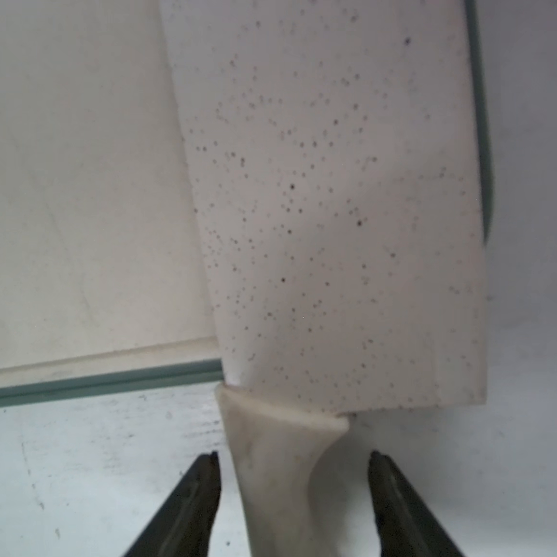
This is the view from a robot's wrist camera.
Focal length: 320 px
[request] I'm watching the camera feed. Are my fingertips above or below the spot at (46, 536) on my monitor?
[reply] Above
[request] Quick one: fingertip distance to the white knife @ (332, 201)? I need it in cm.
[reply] Roughly 7.3 cm
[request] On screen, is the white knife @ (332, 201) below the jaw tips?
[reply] No
